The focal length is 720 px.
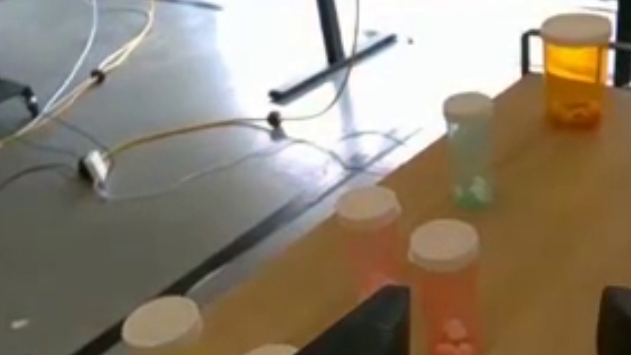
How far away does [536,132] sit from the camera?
18.58 inches

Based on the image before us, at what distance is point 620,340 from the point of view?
88mm

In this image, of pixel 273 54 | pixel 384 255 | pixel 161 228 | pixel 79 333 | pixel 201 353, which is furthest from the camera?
pixel 273 54

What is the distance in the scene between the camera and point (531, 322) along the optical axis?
1.057ft

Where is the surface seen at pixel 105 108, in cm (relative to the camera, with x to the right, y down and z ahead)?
(-89.7, -29.9, 337.0)

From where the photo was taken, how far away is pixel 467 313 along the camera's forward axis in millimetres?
297

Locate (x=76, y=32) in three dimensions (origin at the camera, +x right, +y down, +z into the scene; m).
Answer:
(-1.301, -0.804, 4.325)

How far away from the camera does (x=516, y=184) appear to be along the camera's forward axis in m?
0.425

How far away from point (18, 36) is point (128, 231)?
94.73 inches

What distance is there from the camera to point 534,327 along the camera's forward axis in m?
0.320

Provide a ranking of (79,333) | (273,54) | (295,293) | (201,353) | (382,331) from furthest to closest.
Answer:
(273,54) → (79,333) → (295,293) → (201,353) → (382,331)

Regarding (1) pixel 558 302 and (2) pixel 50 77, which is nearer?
(1) pixel 558 302

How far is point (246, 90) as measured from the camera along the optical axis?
3.301 meters

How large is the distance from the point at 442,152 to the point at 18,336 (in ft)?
6.135

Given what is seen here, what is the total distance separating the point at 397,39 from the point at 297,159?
1.175 metres

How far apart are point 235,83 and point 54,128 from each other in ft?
2.526

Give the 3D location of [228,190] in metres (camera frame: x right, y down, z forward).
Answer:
(-0.285, 0.048, 2.561)

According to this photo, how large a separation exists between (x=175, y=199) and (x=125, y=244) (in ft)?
0.891

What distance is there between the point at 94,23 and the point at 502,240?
438.8 cm

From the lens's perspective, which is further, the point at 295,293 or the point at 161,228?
the point at 161,228

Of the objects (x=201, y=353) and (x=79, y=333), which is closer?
(x=201, y=353)

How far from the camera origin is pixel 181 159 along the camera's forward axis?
2.826m

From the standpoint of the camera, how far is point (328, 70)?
3305mm
